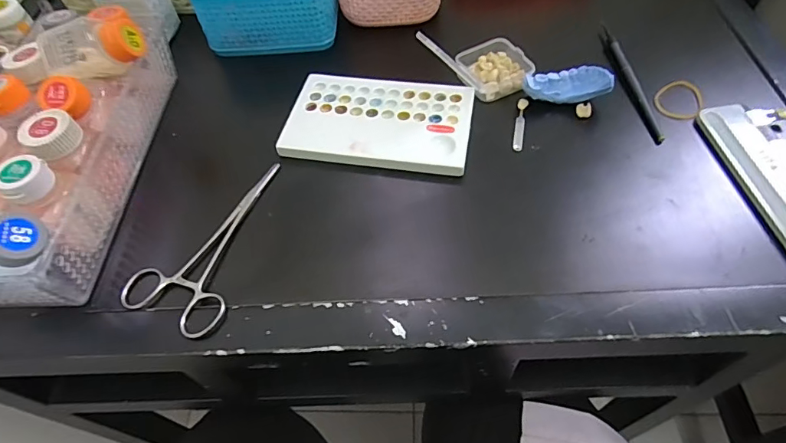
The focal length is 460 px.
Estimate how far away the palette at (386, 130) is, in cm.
39.6
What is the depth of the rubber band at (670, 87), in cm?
40.6
